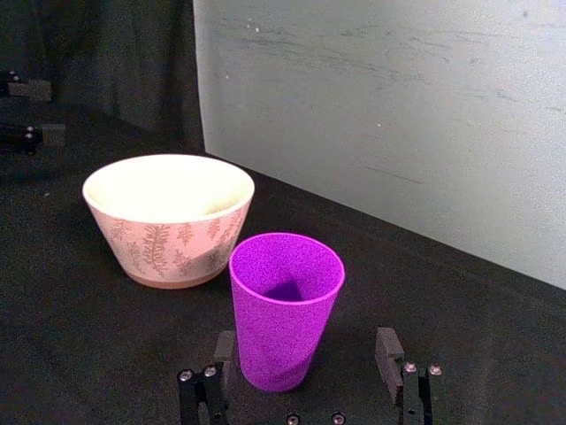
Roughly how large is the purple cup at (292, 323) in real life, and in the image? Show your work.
Real span ≈ 9.7 cm
Edge pixels: (283, 233), (299, 384)
Span in pixels = √((299 - 283)² + (384 - 233)²) = 152 px
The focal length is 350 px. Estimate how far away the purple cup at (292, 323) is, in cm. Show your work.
Depth = focal length · real span / span in pixels = 350 · 9.7 / 152 = 22.3 cm
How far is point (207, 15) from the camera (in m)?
0.844
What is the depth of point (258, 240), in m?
0.217
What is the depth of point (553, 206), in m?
0.578
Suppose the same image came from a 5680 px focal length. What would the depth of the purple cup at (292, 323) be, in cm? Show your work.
Depth = focal length · real span / span in pixels = 5680 · 9.7 / 152 = 362.5 cm
